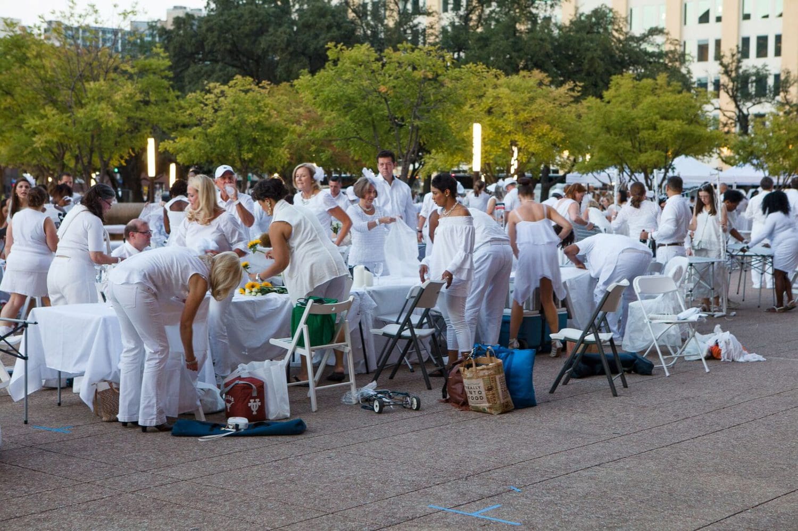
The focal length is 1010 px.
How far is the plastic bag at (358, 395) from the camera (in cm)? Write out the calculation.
Edges: (340, 400), (376, 387)
Physical size ~ 30.1 cm
Apparent size = sqrt((376 - 340)**2 + (400 - 387)**2) = 38 px
Depth = focal length * physical size / apparent size = 1010 * 30.1 / 38 = 800.0 cm
